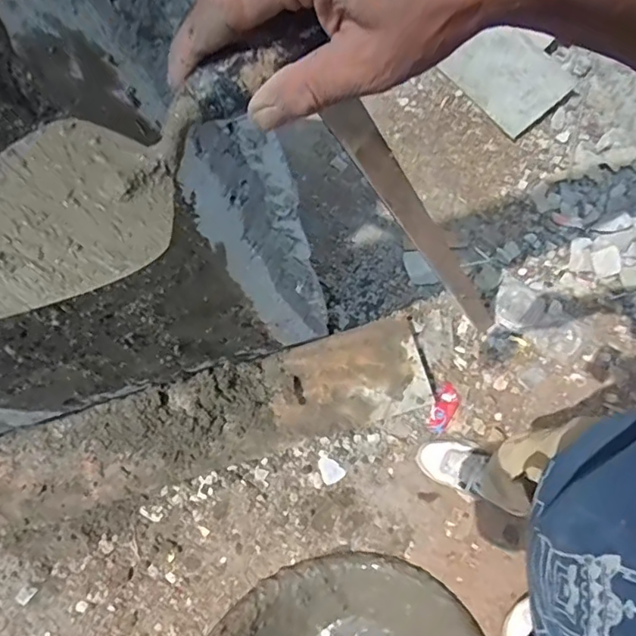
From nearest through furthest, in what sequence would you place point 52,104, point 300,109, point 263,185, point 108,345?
1. point 300,109
2. point 52,104
3. point 263,185
4. point 108,345

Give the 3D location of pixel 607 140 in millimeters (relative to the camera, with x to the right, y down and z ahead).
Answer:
(820, -503, 1545)

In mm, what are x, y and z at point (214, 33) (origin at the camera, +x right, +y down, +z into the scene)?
(-45, -123, 237)

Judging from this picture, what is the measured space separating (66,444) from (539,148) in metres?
1.58

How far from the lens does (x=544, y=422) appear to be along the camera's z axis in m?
1.41

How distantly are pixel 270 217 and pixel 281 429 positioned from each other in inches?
30.37

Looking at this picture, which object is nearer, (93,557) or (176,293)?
(176,293)

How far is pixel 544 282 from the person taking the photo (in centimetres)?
151.9

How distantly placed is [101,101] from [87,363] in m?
0.74

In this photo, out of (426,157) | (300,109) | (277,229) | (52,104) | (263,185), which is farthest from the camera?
(426,157)

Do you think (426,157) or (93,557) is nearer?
(93,557)

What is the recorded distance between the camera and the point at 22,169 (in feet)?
0.88

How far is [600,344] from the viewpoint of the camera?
1451 mm

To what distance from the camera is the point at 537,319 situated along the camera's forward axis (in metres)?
1.49

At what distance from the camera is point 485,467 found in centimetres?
124.8

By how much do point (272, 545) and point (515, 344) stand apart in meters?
0.83

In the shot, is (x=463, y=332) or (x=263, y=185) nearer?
(x=263, y=185)

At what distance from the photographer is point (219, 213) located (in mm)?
694

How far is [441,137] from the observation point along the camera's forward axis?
65.50 inches

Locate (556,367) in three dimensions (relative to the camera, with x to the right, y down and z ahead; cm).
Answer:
(63.5, 13.2, 145.1)

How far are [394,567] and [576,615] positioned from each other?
0.17m

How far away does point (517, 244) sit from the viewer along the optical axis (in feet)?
5.08

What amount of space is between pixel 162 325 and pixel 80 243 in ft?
2.53
